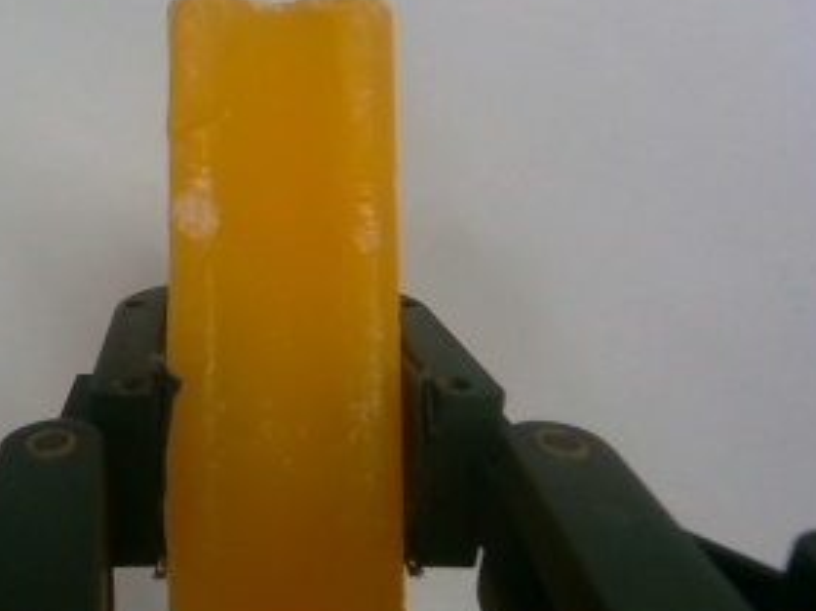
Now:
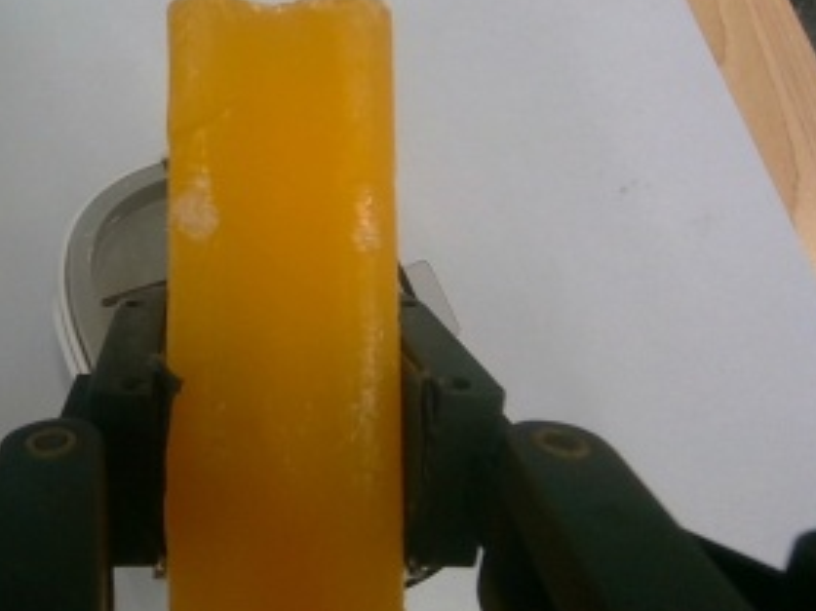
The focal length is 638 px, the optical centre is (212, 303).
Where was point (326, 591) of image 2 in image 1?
moved
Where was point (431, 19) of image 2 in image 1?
out of view
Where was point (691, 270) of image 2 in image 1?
out of view
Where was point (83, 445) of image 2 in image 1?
on the gripper
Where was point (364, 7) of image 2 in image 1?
moved
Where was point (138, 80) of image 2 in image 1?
out of view
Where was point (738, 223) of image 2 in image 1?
out of view
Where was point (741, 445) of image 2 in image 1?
out of view
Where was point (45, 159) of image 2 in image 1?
out of view
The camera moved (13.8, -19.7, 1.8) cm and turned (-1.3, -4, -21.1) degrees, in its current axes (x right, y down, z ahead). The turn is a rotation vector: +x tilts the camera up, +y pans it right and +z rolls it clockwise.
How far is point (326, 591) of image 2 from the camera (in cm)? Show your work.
Match in image 1: it moved, so can't triangulate
Depth by eye ≈ 8.0 cm
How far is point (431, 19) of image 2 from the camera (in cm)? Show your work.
Match in image 1: out of view, so can't triangulate
Depth by eye ≈ 23.5 cm
